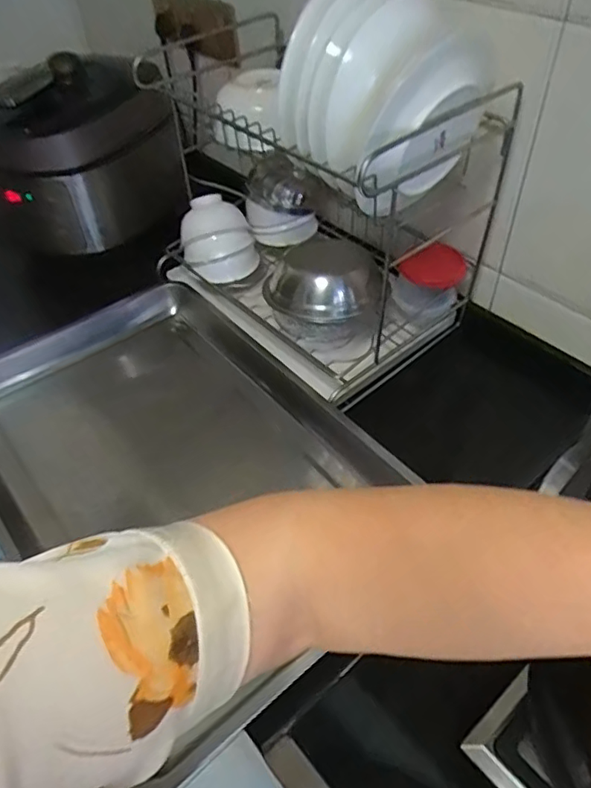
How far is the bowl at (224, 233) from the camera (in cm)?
88.2
